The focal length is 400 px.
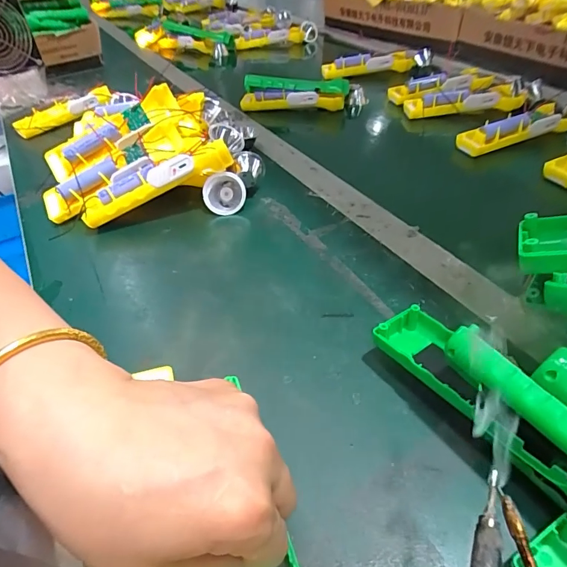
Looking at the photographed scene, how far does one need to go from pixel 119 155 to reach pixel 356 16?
78.8 centimetres

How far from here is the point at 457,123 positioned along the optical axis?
23.95 inches

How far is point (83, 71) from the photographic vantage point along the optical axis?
32.55 inches

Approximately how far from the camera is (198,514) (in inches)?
5.38

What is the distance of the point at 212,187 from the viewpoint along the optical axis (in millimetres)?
436

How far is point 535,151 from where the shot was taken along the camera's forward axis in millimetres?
558

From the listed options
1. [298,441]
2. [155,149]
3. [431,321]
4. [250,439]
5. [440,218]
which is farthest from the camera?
[440,218]

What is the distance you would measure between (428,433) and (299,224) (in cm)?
23.5

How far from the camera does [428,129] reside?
61.6 cm

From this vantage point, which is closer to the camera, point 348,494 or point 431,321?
point 348,494

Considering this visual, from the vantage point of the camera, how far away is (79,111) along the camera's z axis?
641 millimetres

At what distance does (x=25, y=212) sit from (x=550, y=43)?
2.770 feet

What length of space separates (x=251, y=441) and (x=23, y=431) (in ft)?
0.266

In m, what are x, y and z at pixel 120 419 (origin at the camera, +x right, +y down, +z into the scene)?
(-0.060, 0.050, 0.148)

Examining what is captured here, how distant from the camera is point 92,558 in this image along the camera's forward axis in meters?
0.135

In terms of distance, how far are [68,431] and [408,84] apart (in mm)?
676

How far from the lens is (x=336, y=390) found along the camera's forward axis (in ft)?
0.902

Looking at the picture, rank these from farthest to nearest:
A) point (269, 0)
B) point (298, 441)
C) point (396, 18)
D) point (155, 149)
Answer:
point (269, 0), point (396, 18), point (155, 149), point (298, 441)

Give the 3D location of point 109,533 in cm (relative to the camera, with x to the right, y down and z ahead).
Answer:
(-5.8, 8.3, 13.3)

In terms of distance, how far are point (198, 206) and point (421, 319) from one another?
269mm

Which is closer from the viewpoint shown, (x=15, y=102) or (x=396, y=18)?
(x=15, y=102)

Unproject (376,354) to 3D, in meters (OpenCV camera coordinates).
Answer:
(0.068, 0.052, 0.292)

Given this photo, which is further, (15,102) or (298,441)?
(15,102)
